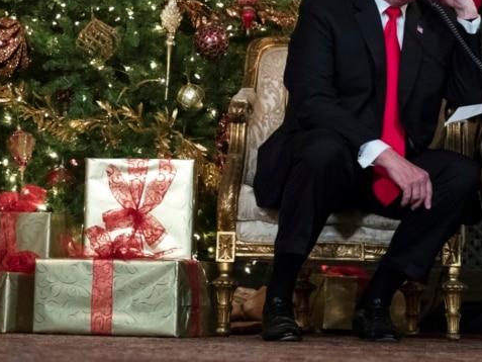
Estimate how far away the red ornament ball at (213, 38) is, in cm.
537.9
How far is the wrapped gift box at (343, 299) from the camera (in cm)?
523.8
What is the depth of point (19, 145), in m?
5.344
